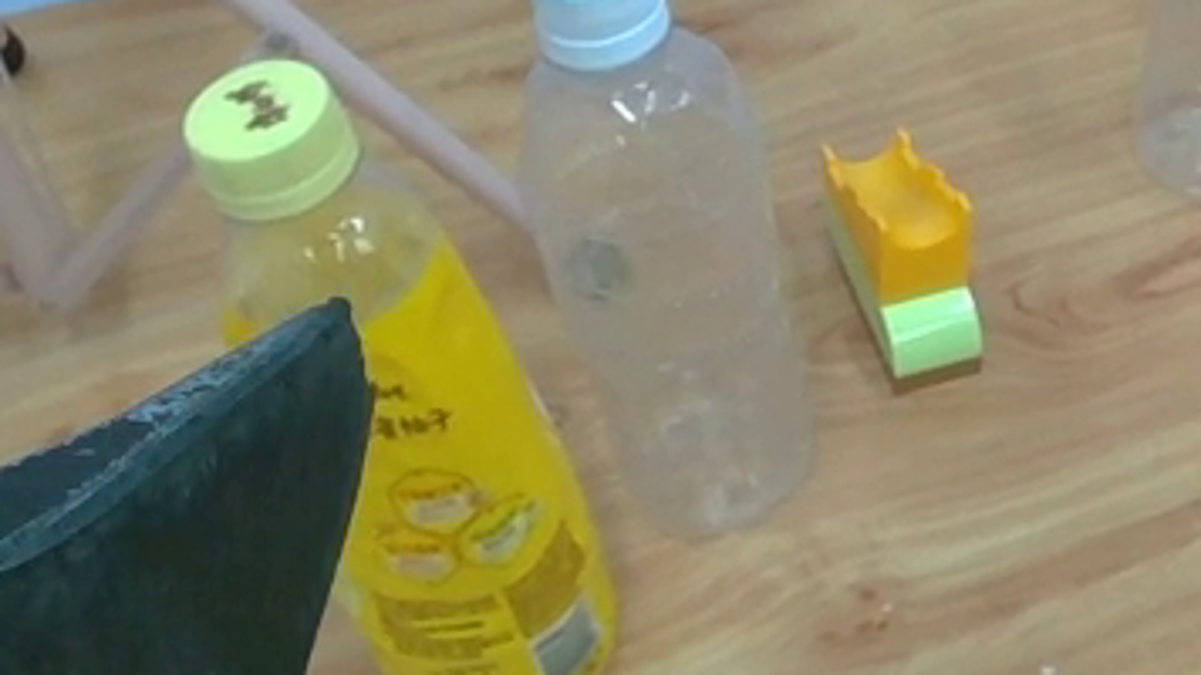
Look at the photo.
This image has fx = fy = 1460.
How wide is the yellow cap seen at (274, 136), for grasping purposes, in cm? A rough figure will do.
Best guess: 3 cm.
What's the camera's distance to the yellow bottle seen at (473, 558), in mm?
352 mm from the camera.
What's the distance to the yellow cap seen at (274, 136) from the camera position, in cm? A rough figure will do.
It's about 28 cm away.
